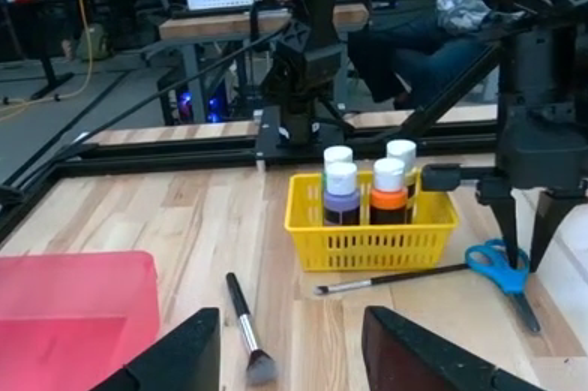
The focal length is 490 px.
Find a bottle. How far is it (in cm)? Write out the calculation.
Pixel: (390, 195)
Edges: (388, 158), (388, 223)
Size in the image = 223 − 158 = 65 px
Actual size ≈ 6.0 cm
Distance from the camera = focal length × actual size ÷ size in the image = 490 × 6.0 ÷ 65 = 45.2 cm
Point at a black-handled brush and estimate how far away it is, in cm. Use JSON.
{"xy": [260, 370], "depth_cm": 36.5}
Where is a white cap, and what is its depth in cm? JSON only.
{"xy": [339, 173], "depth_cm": 42.9}
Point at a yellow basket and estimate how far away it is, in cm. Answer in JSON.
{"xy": [363, 247], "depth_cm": 44.9}
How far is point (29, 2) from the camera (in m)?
3.917
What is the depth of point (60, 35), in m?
4.623
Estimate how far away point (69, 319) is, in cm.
45.7
